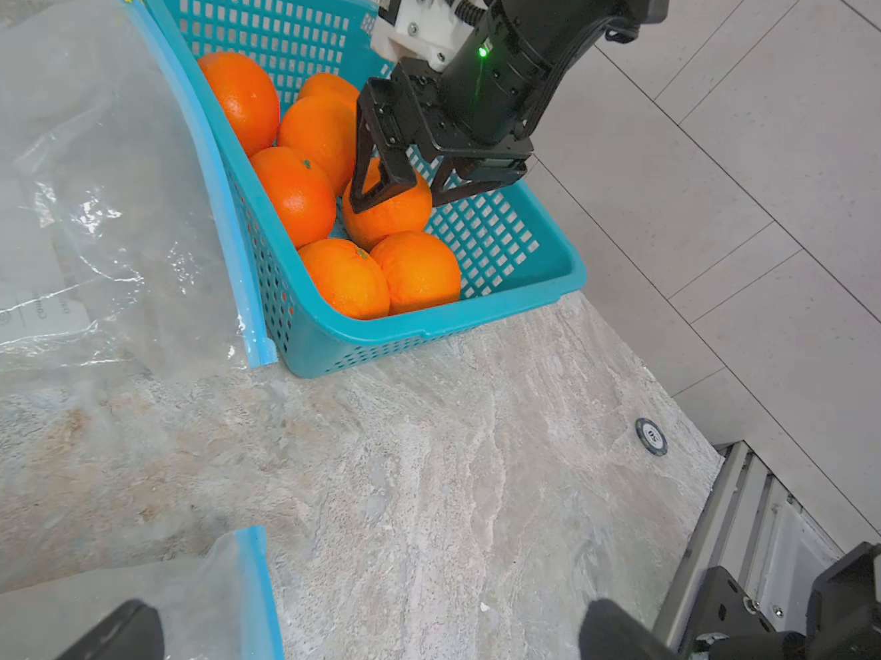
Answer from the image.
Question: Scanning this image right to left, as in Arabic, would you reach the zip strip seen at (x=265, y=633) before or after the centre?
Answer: after

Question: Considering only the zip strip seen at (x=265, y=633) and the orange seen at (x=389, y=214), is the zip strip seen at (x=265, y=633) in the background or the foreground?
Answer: the foreground

